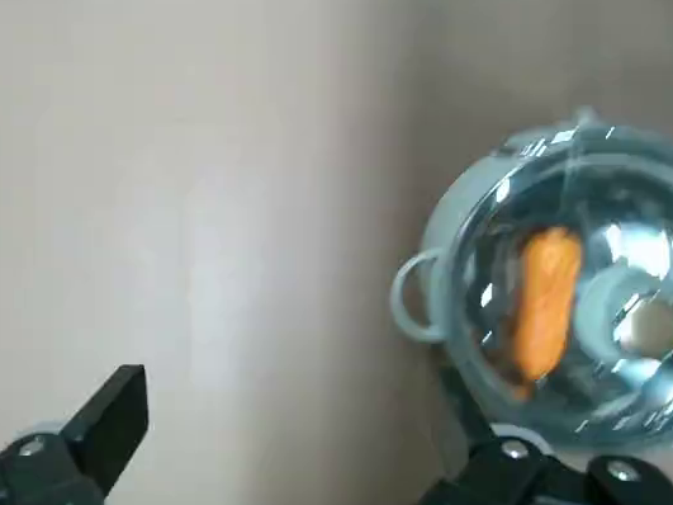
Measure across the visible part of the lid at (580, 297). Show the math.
Physical size ≈ 25.2 cm
Opposite edges: (580, 126), (580, 447)
Size in the image = 447 − 126 = 321 px
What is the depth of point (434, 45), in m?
0.480
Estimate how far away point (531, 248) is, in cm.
42.8
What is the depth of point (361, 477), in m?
0.525
